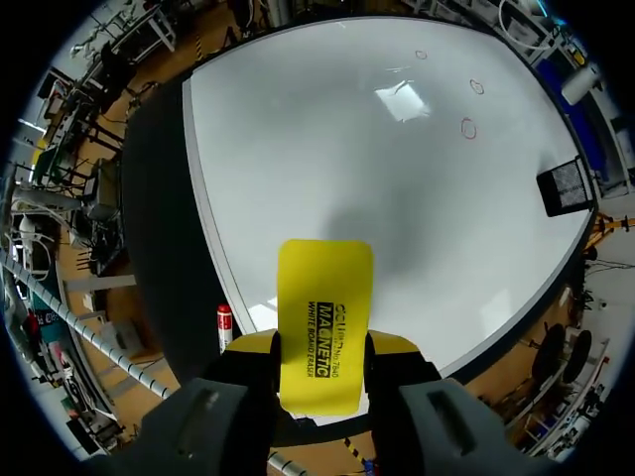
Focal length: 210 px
Question: How far is the point at [245, 170] to the point at [286, 145], in centimetres? Return JSON.
Answer: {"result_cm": 5}

Question: If you measured straight from the point at [462, 143] to the point at [390, 212] with a ruler, what would you get, in centimetres? Return JSON.
Answer: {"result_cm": 15}

Question: Which object, the point at [286, 145] or the point at [296, 386], has more distance to the camera? Return JSON.
Answer: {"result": "point at [286, 145]"}

Question: distance camera the point at [462, 143]
(Unit: centimetres) Return JSON.
Answer: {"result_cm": 20}

Question: how far is the point at [296, 386] from the point at [152, 270] in real life
(Unit: centimetres) Return JSON.
Answer: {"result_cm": 25}

Question: distance from camera to the point at [390, 212], in centimetres? Return JSON.
Answer: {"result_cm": 20}

Question: I'd like the distance from the camera to the point at [245, 170]. (Unit: centimetres) Return JSON.
Answer: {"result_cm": 21}

Question: How far is the point at [152, 270] from me, looking through this camera, in centimetres? Return JSON.
Answer: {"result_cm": 21}

